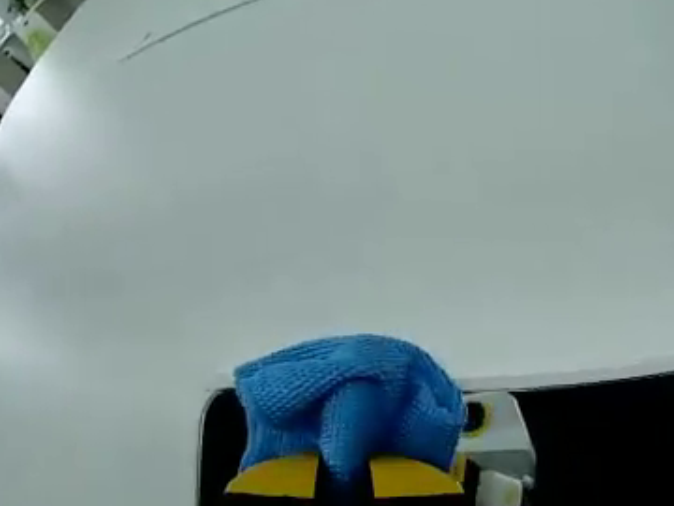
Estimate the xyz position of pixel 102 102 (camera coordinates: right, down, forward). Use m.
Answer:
(-0.232, -0.155, 0.323)

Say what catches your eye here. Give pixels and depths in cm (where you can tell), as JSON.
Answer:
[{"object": "blue cleaning cloth", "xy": [351, 392], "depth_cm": 10.1}, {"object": "dark mirror", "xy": [637, 497]}]

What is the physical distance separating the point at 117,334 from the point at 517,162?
0.225 metres

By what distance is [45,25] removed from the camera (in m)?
2.303

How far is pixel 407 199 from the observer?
0.170m

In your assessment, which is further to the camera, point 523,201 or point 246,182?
point 246,182

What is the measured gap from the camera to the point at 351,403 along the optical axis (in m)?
0.099

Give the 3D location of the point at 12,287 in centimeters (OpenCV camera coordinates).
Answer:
(-28.8, 2.6, 26.1)

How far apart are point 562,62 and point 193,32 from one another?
31.0 centimetres

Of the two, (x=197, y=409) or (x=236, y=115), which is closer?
(x=197, y=409)

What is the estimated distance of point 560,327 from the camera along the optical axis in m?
0.128

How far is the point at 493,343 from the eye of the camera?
134 millimetres

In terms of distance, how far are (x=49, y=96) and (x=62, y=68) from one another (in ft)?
0.256

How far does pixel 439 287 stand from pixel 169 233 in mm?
150

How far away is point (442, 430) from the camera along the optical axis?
0.102m

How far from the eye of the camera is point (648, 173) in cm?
13.7

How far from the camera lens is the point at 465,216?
0.520 feet

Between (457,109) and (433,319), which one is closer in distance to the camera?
(433,319)
